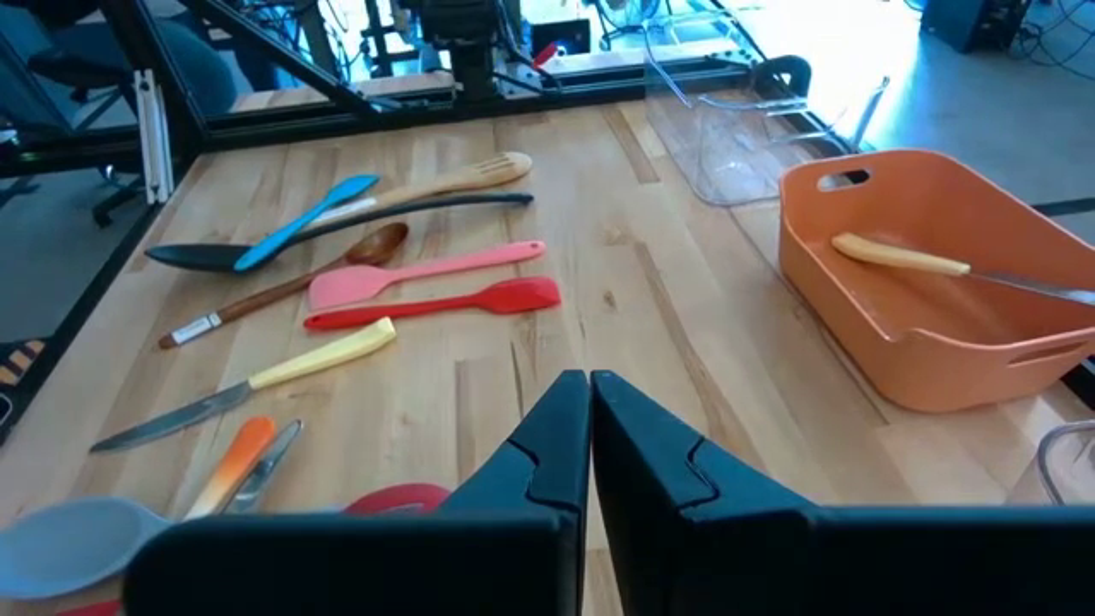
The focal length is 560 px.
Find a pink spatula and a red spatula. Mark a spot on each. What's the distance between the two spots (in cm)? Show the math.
Pink spatula: at (430, 269), depth ~ 49.4 cm
Red spatula: at (440, 305), depth ~ 45.8 cm
Gap across the image ~ 3.5 cm
Depth gap = 49.4 - 45.8 = 3.6 cm
Total distance = sqrt(gap across the image**2 + depth gap**2) = sqrt(3.5**2 + 3.6**2) = 5.0 cm
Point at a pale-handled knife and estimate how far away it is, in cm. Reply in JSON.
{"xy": [958, 271], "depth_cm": 38.7}
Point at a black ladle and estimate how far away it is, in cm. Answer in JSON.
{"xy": [401, 209], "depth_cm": 54.0}
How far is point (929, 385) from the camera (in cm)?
32.8
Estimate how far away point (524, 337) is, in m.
0.430
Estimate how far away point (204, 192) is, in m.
0.629
